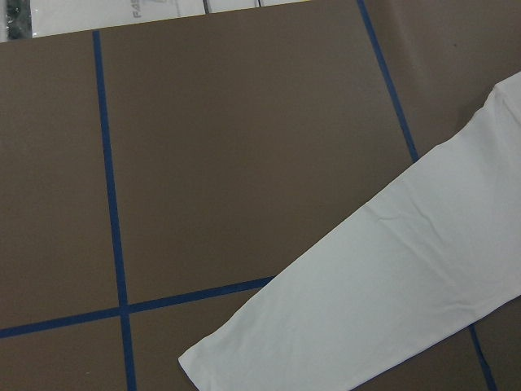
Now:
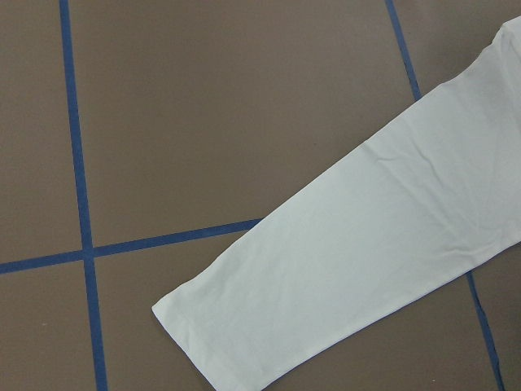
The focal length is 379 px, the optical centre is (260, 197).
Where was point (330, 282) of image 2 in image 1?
[338, 335]
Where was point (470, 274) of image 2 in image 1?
[473, 327]
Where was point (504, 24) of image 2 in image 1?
[496, 84]
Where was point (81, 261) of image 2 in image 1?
[118, 317]
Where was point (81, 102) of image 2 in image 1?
[119, 178]
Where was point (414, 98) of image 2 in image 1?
[412, 159]
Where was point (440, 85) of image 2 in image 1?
[436, 146]
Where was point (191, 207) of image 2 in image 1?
[212, 267]
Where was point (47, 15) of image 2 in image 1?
[92, 105]
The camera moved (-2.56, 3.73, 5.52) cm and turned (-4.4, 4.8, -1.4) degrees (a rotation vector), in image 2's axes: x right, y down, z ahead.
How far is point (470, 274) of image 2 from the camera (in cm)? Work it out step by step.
In image 1: (473, 327)
Lens distortion: small
Corrected for the turn = (473, 327) rotated by (4.4, -4.8, 1.4) degrees = (426, 295)
Disparity in x = 426 − 470 = -44 px
Pixels from centre = 426 − 260 = 166 px
Depth = (focal length × move right − pixels from centre × move ahead) / disparity = (379 × (-2.56) − 166 × 5.52) / (-44) = (-970.24 − 916.32) / (-44) = -1886.56 / (-44) = 42.9 cm
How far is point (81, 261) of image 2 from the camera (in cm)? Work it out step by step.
In image 1: (118, 317)
Lens distortion: small
Corrected for the turn = (118, 317) rotated by (4.4, -4.8, 1.4) degrees = (81, 285)
Disparity in y = 285 − 261 = 24 px
Pixels from centre = 285 − 197 = 88 px
Depth = (focal length × move down − pixels from centre × move ahead) / disparity = (379 × 3.73 − 88 × 5.52) / 24 = (1413.67 − 485.76) / 24 = 927.91 / 24 = 38.7 cm
